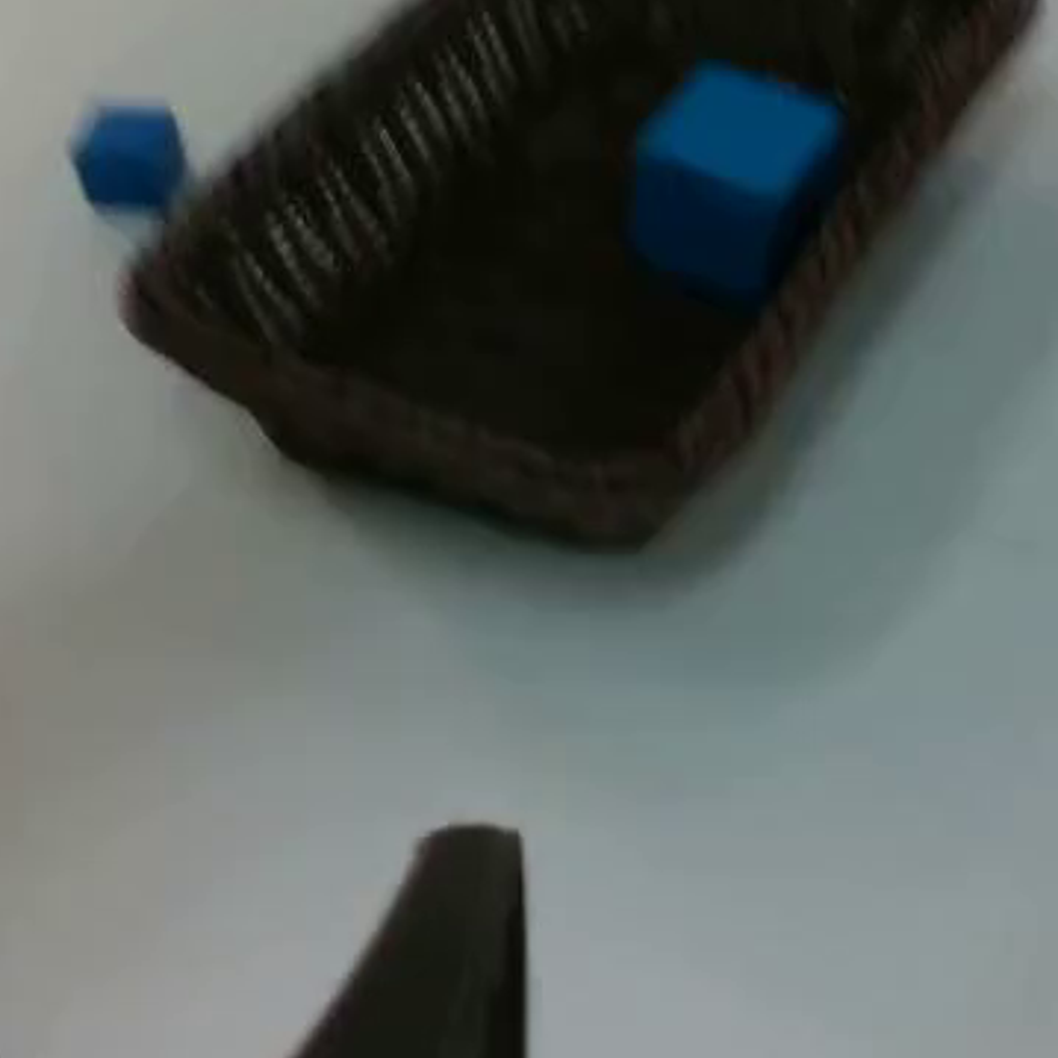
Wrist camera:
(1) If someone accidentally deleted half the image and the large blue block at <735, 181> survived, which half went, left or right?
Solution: Left
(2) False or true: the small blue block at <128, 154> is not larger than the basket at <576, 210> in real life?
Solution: True
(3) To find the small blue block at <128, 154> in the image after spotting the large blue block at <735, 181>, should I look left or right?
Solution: Left
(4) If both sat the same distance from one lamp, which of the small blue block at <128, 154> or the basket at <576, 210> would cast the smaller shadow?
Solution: The small blue block
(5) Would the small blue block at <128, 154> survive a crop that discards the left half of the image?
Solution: No
